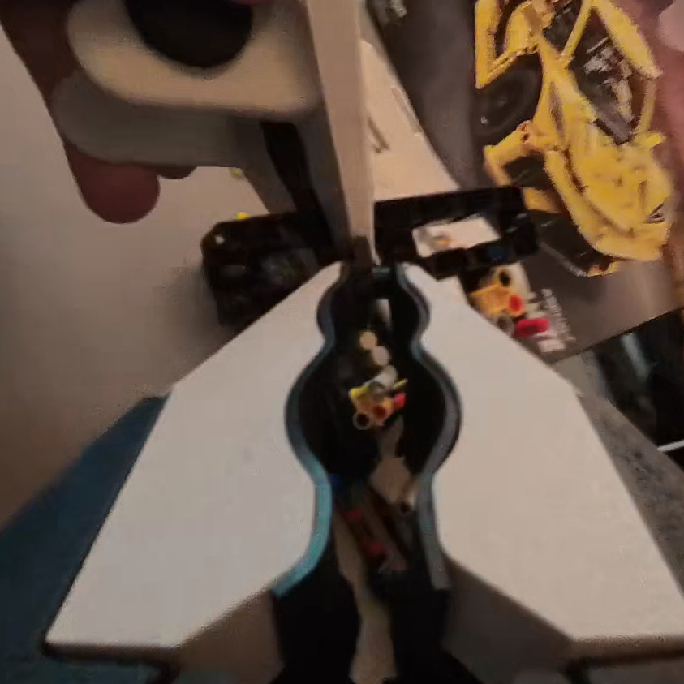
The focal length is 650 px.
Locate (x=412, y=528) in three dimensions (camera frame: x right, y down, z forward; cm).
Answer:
(3.1, 7.9, 27.4)

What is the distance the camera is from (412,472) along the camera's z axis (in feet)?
0.914

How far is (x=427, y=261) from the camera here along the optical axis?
0.577 ft

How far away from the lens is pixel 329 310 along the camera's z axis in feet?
0.385

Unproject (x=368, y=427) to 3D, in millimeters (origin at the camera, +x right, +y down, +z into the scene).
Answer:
(11, 32, 249)

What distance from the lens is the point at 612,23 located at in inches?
19.71

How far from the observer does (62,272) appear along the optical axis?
0.206m

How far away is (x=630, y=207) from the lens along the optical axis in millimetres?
501

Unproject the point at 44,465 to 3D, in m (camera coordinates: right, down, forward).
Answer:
(-0.076, 0.032, 0.174)

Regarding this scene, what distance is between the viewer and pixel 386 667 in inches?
9.63

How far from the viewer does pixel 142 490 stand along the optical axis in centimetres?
8.2

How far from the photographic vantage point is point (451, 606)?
0.227 ft
